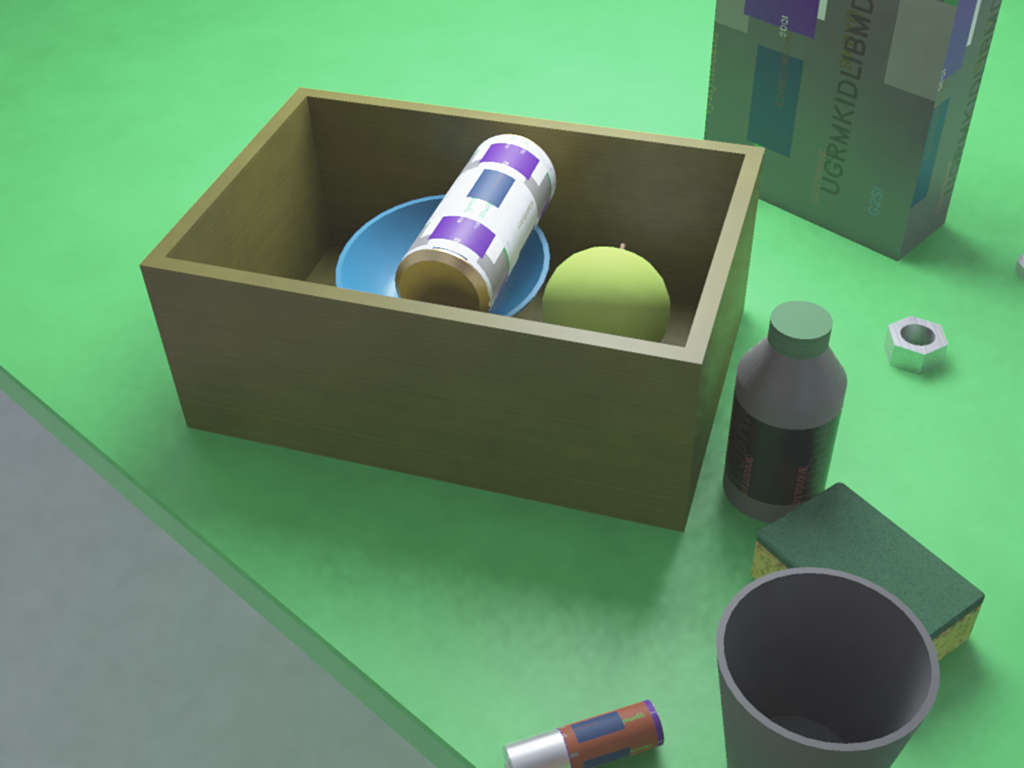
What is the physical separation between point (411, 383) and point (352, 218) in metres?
0.229

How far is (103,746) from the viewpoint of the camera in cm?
157.7

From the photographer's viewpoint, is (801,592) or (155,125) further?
(155,125)

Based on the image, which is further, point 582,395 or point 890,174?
point 890,174

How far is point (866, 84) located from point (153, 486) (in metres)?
0.503

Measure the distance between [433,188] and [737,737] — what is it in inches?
16.85

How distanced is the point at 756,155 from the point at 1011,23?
1.717ft

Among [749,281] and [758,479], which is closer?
[758,479]

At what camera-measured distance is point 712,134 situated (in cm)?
87.1

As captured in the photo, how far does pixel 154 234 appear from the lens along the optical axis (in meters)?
0.860

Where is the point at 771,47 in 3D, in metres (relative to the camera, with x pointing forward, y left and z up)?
(0.794, -0.174, 0.225)

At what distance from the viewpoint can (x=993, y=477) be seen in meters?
0.659

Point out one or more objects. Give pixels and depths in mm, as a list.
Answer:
- bottle (784, 414): 586 mm
- can (479, 227): 626 mm

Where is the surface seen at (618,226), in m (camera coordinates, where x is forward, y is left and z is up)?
(0.753, -0.068, 0.100)

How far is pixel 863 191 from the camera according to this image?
79.9 centimetres

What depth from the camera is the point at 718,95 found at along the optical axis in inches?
33.38

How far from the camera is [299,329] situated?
623 millimetres

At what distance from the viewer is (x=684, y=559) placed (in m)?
0.623
